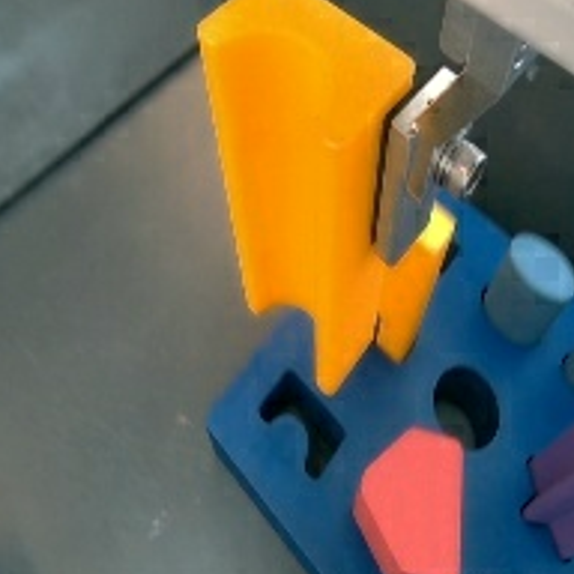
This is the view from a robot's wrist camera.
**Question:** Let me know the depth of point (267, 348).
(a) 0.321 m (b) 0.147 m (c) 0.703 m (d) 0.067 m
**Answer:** a

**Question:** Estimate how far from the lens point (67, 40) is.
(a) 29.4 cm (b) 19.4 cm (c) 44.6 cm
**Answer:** c

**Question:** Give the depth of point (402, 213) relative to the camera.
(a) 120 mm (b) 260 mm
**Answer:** a

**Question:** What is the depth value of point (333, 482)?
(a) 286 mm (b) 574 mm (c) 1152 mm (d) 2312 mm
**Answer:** a

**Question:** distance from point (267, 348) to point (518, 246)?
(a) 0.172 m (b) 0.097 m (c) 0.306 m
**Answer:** a

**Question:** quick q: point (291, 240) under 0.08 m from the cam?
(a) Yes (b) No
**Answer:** b

